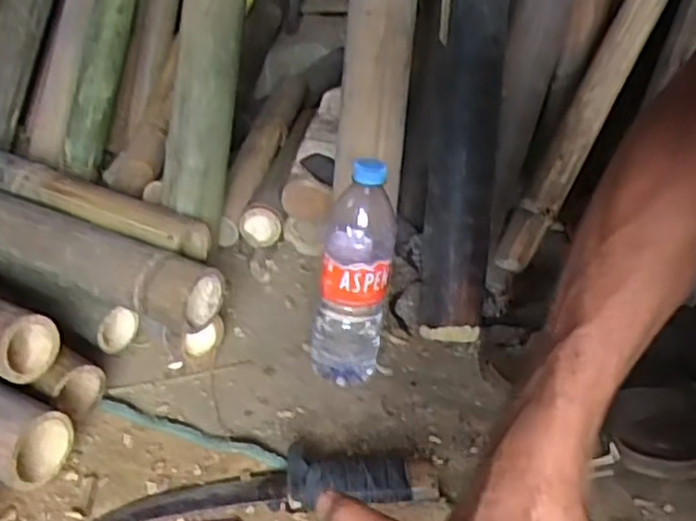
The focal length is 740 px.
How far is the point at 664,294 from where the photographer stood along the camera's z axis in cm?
35.6

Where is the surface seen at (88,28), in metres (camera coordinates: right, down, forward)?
(-0.358, -0.321, 1.035)

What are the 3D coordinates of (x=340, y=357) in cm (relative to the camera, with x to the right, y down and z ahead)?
(-0.8, 9.8, 74.7)

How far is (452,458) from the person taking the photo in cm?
67.8

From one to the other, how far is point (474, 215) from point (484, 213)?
0.024m

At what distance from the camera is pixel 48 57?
1110mm

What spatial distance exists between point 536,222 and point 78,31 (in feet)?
2.220

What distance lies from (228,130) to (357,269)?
9.56 inches

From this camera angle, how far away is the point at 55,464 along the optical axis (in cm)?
62.2

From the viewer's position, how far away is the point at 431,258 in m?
0.788

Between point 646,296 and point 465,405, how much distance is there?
410mm

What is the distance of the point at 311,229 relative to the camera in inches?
36.39

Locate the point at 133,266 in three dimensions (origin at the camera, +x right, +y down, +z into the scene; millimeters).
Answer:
(-200, 6, 694)

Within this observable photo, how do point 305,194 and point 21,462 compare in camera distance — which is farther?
point 305,194

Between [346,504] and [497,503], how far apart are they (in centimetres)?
6.9

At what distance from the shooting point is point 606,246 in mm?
365

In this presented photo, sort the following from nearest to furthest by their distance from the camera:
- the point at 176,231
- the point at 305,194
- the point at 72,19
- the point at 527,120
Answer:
the point at 176,231 < the point at 305,194 < the point at 527,120 < the point at 72,19

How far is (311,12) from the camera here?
55.75 inches

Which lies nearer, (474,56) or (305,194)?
(474,56)

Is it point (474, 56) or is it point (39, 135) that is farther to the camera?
point (39, 135)

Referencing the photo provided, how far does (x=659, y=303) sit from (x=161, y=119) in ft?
2.683

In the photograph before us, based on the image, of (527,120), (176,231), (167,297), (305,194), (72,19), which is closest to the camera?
(167,297)

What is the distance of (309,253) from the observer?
971 millimetres
